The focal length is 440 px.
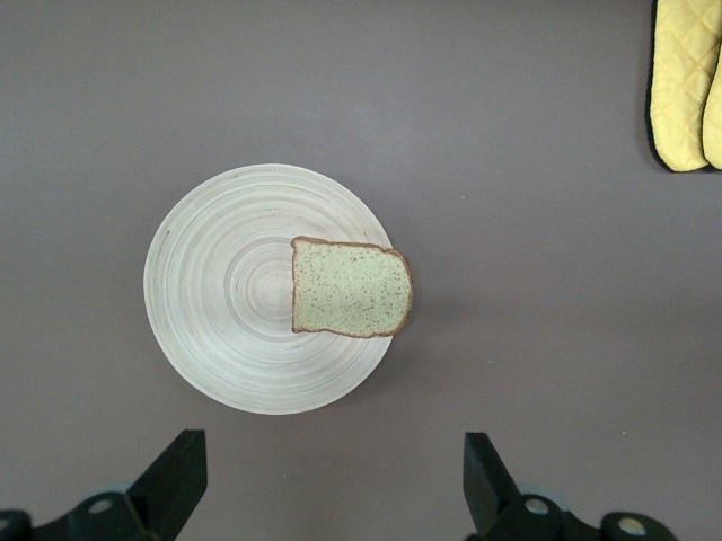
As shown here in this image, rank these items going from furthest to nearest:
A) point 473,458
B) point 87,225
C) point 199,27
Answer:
point 87,225
point 199,27
point 473,458

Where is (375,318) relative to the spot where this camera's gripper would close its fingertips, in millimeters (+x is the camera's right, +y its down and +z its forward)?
(22, -13, 339)

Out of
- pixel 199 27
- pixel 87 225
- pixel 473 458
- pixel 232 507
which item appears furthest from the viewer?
pixel 232 507

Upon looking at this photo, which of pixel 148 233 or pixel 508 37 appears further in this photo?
pixel 148 233

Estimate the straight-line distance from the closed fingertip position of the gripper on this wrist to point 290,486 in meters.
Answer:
0.483

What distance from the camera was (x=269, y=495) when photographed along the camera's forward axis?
586 mm

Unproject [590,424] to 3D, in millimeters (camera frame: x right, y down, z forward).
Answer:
(299, 197, 574)

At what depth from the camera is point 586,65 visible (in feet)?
1.667

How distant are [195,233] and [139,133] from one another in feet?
0.451

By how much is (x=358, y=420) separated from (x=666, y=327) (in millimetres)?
413

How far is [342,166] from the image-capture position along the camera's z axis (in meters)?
0.525

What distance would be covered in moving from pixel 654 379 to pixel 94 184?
74.7 centimetres

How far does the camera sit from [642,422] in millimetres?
574

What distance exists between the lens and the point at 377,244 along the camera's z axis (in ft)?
1.670

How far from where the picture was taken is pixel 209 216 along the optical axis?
20.04 inches

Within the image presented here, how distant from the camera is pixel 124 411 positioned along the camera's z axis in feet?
1.858

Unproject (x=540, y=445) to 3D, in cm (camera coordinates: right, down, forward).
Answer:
(23.5, 22.7, 57.8)

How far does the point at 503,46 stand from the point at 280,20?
259 millimetres

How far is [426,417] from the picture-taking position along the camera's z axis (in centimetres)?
57.2

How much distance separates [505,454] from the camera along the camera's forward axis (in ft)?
1.903

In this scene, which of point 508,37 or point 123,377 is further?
point 123,377

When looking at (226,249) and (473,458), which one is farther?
(226,249)

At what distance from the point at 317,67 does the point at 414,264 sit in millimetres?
259

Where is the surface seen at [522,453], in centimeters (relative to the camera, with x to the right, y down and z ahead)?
(21.1, 23.8, 58.0)

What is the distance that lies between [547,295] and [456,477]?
271 millimetres

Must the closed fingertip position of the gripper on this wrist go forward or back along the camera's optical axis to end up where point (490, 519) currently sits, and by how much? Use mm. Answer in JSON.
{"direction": "back", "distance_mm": 49}

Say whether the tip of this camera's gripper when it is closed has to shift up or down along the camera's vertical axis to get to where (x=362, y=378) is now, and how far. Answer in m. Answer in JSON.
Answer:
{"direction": "down", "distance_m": 0.062}
